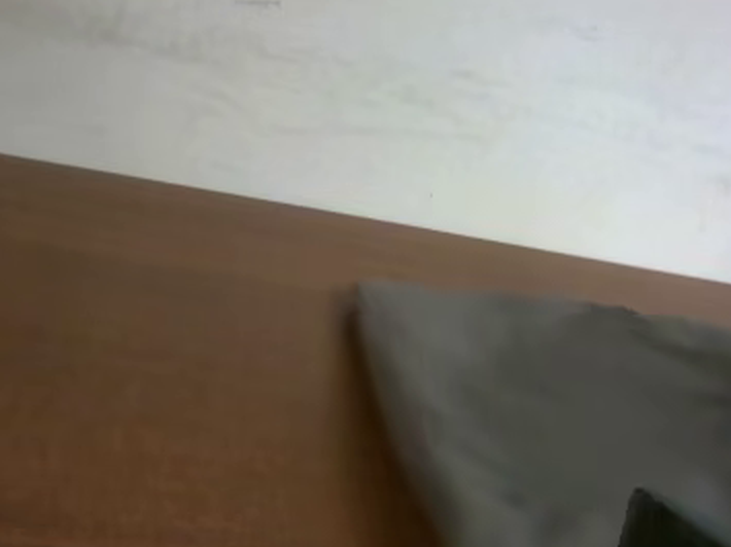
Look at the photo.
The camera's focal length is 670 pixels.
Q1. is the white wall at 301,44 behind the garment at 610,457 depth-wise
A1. Yes.

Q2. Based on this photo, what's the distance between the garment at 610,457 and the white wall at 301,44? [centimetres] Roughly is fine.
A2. About 39 cm.

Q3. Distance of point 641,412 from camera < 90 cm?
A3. Yes.

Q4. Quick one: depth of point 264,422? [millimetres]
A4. About 357 mm.

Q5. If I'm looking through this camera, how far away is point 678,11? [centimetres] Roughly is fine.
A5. About 57 cm.

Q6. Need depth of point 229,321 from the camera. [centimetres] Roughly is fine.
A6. About 43 cm.

